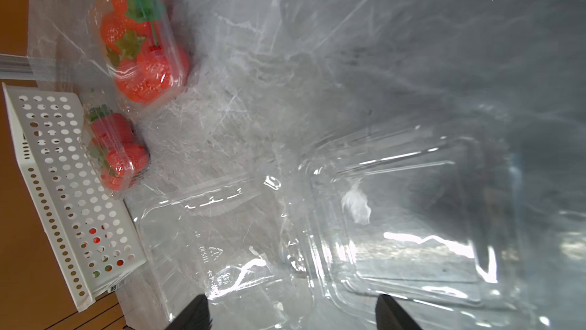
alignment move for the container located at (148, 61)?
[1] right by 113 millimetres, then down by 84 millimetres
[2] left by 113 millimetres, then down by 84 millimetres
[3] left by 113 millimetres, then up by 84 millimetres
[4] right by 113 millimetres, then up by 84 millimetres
[3] left by 113 millimetres, then up by 84 millimetres
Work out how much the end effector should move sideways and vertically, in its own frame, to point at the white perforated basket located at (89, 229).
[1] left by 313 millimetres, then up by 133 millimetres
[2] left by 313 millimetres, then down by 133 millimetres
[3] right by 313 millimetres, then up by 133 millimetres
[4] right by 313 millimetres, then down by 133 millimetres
[2] left by 313 millimetres, then down by 133 millimetres
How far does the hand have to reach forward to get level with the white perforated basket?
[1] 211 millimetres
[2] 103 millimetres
[1] 211 millimetres
